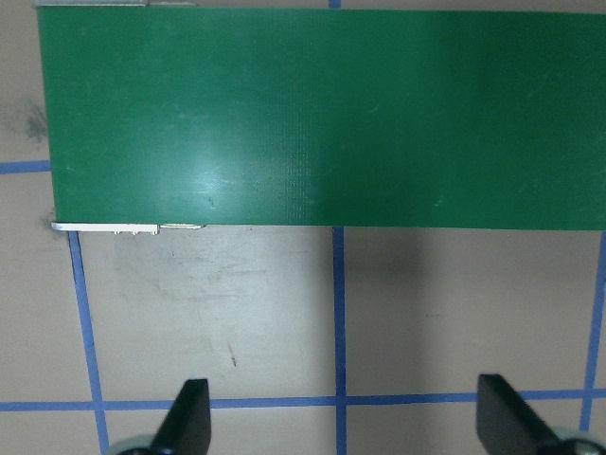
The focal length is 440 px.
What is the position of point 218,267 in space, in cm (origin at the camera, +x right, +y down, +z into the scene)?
(-8.2, 3.8, 40.6)

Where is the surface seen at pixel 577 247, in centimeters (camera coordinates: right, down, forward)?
(24.6, 1.9, 39.8)

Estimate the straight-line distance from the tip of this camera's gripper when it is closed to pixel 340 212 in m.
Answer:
0.18

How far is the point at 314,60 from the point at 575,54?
0.19m

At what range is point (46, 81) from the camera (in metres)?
0.31

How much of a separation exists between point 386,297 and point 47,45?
1.106 feet

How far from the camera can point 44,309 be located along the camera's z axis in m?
0.41

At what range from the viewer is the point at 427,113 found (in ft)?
1.04

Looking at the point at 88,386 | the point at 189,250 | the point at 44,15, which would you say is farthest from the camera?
the point at 88,386

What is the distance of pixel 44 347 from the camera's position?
423 mm

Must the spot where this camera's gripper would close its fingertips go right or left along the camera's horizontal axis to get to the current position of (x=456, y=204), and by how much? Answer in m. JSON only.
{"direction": "right", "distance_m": 0.099}

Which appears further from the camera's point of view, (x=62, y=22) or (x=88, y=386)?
(x=88, y=386)

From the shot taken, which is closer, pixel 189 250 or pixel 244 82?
pixel 244 82

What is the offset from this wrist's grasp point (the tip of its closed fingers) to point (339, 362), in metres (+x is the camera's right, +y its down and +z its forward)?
(0.019, 0.072, 0.262)

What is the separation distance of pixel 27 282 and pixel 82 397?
0.12 m

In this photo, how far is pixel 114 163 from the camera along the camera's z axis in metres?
0.32

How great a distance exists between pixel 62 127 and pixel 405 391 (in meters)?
0.38

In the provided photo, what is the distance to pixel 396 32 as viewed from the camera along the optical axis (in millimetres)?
306

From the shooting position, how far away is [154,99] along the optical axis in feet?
1.03

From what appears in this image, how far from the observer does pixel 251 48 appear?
1.008 feet

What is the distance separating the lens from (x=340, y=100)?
31.4 cm

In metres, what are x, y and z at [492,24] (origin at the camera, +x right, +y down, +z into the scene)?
(0.130, -0.142, 0.307)

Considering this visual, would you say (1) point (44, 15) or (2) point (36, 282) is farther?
(2) point (36, 282)

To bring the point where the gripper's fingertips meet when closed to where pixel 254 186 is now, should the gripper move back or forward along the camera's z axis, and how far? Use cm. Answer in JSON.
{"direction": "forward", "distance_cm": 16.3}

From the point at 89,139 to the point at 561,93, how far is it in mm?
344

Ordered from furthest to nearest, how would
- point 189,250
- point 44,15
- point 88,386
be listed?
point 88,386 > point 189,250 > point 44,15

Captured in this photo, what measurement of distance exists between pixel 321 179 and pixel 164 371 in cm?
25.3
